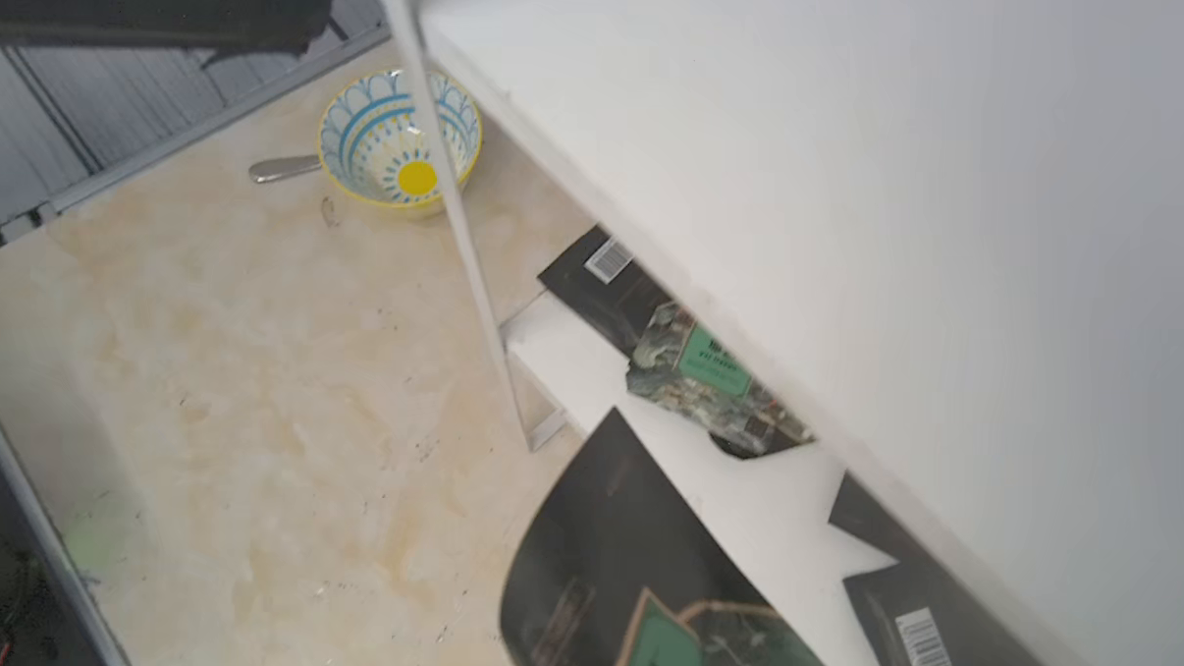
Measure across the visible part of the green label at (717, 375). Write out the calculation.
Physical size ≈ 3.6 cm
Edges: (685, 343), (738, 396)
Size in pixels = √((738 − 685)² + (396 − 343)²) = 75 px
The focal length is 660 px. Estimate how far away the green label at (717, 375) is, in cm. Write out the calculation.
Distance = focal length × physical size ÷ size in pixels = 660 × 3.6 ÷ 75 = 31.7 cm
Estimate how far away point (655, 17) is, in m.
0.166
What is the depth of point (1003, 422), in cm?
14.0
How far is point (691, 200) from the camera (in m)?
0.150
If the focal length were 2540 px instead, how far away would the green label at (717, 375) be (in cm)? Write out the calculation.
Distance = focal length × physical size ÷ size in pixels = 2540 × 3.6 ÷ 75 = 121.9 cm
